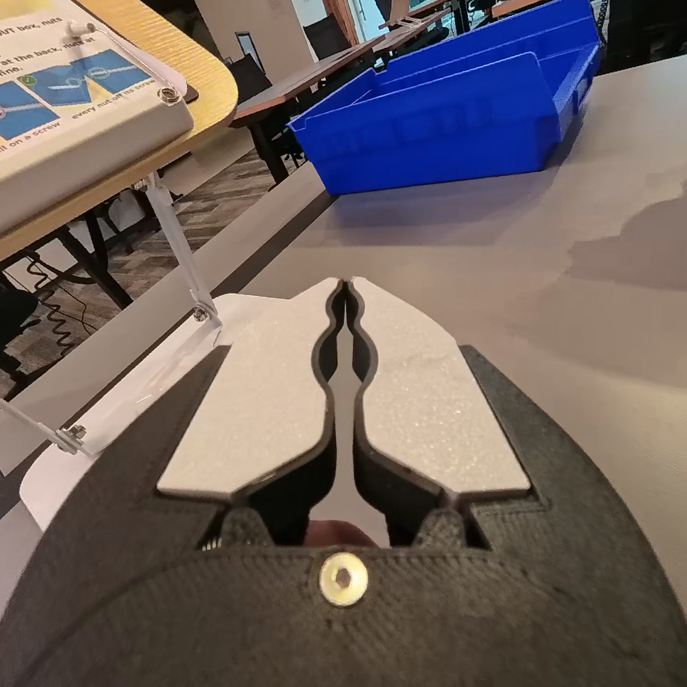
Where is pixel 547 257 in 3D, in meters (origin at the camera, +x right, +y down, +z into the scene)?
(0.141, -0.060, 0.259)

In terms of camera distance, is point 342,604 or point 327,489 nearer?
point 342,604

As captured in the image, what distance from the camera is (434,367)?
3.49 inches

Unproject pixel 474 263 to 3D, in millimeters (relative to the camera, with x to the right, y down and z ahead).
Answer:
(100, -62, 286)

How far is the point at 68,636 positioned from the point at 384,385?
60mm

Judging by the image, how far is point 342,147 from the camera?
1.408 ft

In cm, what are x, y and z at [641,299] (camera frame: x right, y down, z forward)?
(16.5, -2.5, 20.8)

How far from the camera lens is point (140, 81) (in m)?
0.230

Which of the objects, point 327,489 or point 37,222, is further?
point 37,222

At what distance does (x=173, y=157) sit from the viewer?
229 mm

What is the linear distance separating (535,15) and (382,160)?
0.785 feet

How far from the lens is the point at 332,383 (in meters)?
0.253

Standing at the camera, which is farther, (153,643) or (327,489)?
(327,489)

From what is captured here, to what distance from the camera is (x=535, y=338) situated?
21.7 centimetres

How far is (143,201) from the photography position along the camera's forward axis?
13.565ft

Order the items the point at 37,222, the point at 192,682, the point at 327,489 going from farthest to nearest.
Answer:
the point at 37,222, the point at 327,489, the point at 192,682

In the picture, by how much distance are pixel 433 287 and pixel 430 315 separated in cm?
3.1

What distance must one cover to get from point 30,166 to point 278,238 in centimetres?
30.8

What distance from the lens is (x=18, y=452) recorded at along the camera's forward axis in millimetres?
340

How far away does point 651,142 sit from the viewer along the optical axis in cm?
31.0

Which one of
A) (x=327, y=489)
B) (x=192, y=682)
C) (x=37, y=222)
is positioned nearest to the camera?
(x=192, y=682)

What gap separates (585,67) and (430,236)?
0.241 m

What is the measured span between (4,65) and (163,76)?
0.083 metres
